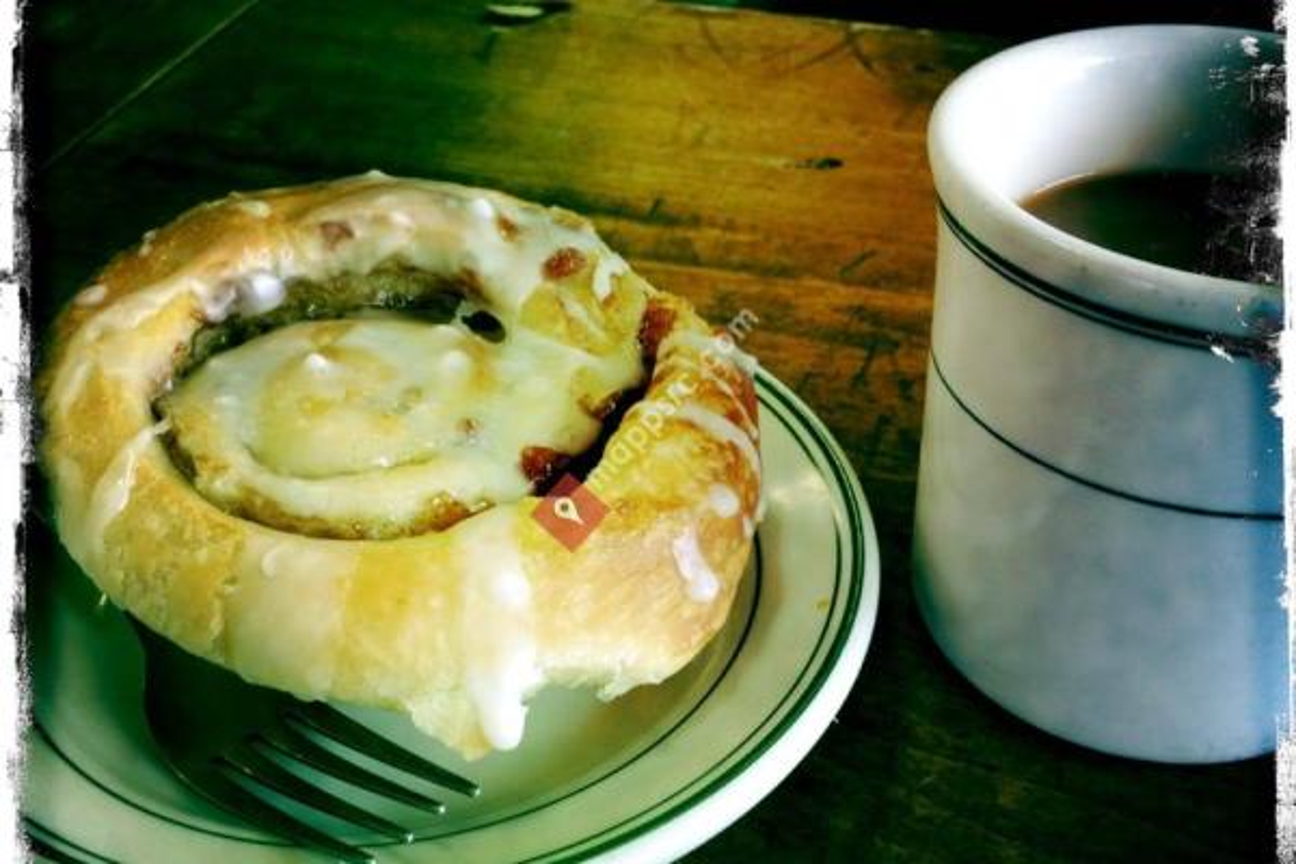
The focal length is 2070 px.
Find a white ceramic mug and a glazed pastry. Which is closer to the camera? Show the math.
White ceramic mug: at (1102, 409), depth ≈ 30.2 cm
Glazed pastry: at (402, 452), depth ≈ 33.7 cm
Depths: 30.2 < 33.7
Closer: white ceramic mug
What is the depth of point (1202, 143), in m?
0.343
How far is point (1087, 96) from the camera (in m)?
0.341
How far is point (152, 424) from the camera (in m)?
0.344
